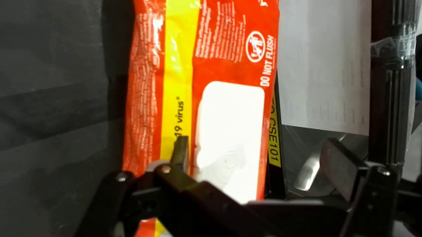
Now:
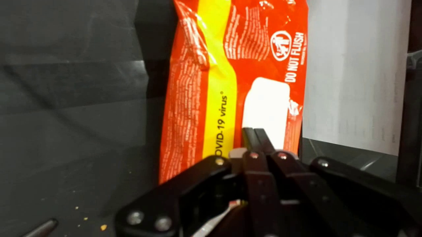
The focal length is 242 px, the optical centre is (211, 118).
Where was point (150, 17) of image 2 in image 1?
[118, 29]
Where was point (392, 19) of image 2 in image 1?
[354, 8]
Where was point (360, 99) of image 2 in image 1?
[330, 85]
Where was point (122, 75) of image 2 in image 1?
[96, 96]
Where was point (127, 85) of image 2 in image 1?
[103, 105]
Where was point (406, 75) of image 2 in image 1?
[370, 62]
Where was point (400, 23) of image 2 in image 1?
[361, 12]
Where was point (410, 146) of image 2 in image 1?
[379, 128]
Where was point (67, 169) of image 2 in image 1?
[50, 204]
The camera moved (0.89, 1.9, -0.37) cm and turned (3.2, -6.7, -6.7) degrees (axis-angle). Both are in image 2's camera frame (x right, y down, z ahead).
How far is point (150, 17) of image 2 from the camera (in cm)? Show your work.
In image 1: (118, 29)
Lens distortion: small
Without the rotation = (118, 29) rotated by (-3.2, 6.7, 6.7) degrees = (160, 39)
Shift in y = 39 - 17 = 22 px
Pixels from centre = 39 - 118 = -79 px
Depth = (focal length * move down - pixels from centre * move ahead) / shift = (242 * 1.9 - (-79) * (-0.37)) / 22 = (459.8 - 29.23) / 22 = 430.57 / 22 = 19.6 cm
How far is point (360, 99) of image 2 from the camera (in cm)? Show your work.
In image 1: (330, 85)
Lens distortion: small
Without the rotation = (330, 85) rotated by (-3.2, 6.7, 6.7) degrees = (369, 114)
Shift in y = 114 - 99 = 15 px
Pixels from centre = 114 - 118 = -4 px
Depth = (focal length * move down - pixels from centre * move ahead) / shift = (242 * 1.9 - (-4) * (-0.37)) / 15 = (459.8 - 1.48) / 15 = 458.32 / 15 = 30.6 cm
